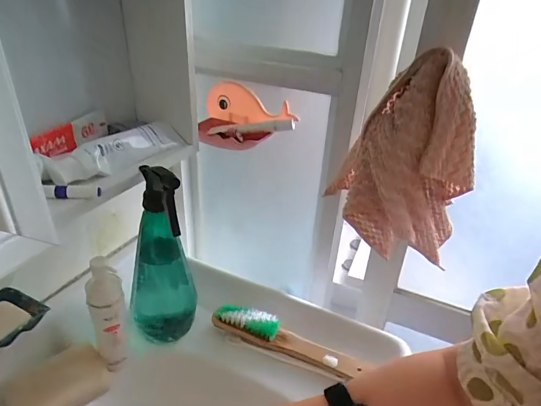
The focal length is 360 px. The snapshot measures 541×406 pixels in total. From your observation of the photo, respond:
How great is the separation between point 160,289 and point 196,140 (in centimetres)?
22.5

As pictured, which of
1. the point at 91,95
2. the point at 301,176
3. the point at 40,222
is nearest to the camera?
the point at 40,222

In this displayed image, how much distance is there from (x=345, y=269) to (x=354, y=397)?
1090mm

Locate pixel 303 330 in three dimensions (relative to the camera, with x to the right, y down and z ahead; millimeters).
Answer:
(51, 199, 571)

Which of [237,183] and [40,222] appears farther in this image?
[237,183]

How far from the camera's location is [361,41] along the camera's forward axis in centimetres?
43.4

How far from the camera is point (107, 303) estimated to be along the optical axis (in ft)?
1.450

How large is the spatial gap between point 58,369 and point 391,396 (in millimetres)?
400

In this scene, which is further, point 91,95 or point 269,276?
point 269,276

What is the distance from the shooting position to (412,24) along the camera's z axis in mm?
1412

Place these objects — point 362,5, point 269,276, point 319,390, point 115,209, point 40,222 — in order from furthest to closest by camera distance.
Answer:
point 269,276, point 115,209, point 319,390, point 362,5, point 40,222

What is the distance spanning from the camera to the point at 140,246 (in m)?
0.471

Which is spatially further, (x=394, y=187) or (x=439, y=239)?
(x=439, y=239)

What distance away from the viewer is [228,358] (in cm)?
52.6

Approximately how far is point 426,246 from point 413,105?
0.186 m

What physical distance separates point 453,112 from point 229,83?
0.334 meters

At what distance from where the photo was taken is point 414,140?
0.401 m

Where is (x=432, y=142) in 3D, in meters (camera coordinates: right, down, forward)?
(0.175, -0.065, 0.393)

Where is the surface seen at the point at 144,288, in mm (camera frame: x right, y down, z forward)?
(-176, 120, 509)

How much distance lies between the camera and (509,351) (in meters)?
0.256

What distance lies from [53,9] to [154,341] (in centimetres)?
56.1

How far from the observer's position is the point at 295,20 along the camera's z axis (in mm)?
411

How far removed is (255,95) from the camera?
0.580 m
